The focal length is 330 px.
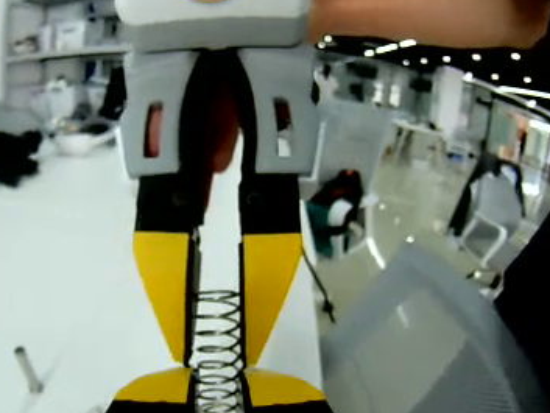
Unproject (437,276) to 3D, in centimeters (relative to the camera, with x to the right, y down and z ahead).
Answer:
(15.8, 6.4, 28.6)

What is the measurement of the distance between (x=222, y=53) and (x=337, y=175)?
3.788 feet

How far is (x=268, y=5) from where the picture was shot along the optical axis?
4.14 inches

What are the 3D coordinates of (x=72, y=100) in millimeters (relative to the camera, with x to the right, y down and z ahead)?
(-1483, -821, 2049)

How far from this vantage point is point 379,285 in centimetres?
34.7

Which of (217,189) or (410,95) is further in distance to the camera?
(410,95)

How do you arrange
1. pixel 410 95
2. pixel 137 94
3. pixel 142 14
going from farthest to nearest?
pixel 410 95, pixel 137 94, pixel 142 14

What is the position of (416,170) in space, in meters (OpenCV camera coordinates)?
(2.204, -0.544, 4.753)

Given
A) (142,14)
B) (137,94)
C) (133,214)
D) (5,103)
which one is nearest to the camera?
(142,14)

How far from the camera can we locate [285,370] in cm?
32.5

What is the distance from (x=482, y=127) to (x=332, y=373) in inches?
250.93

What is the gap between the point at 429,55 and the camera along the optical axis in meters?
5.269

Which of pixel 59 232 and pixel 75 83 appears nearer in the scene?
pixel 59 232

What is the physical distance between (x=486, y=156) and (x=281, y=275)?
191.2cm

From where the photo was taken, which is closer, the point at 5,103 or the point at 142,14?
the point at 142,14

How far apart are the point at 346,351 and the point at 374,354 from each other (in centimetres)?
4.1

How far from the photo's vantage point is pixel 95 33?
2221mm

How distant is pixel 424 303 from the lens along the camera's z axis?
0.289 m

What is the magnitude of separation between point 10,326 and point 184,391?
35.3cm

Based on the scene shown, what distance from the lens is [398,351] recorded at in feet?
0.939

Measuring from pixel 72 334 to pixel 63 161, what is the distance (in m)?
0.796

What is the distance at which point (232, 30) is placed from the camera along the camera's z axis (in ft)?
0.379

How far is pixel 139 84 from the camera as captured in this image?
12.2cm
